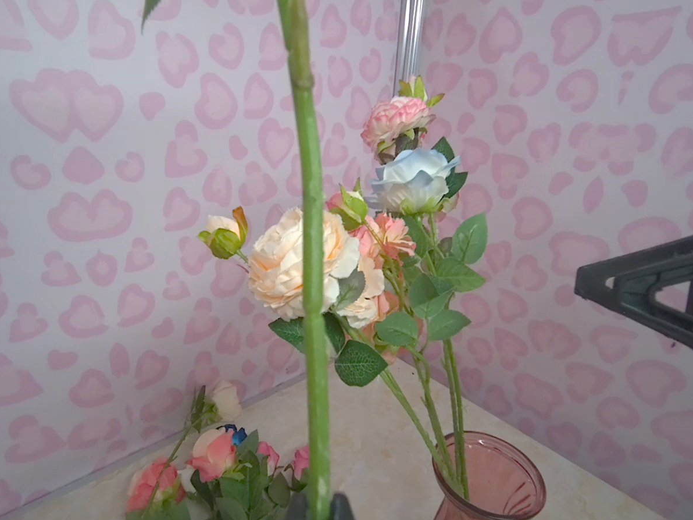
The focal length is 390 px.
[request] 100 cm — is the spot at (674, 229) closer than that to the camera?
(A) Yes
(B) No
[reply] A
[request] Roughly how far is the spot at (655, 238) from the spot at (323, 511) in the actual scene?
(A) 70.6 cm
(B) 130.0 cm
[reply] A
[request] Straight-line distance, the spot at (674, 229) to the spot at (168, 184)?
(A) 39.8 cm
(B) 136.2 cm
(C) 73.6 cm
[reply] C
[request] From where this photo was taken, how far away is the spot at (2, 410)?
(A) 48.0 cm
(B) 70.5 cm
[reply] A
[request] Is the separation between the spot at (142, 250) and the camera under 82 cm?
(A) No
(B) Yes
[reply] B
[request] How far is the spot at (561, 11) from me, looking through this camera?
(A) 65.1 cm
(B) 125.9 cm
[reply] A
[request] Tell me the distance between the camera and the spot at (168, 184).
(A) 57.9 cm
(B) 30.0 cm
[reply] A
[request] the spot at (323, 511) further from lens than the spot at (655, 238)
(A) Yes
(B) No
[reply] B
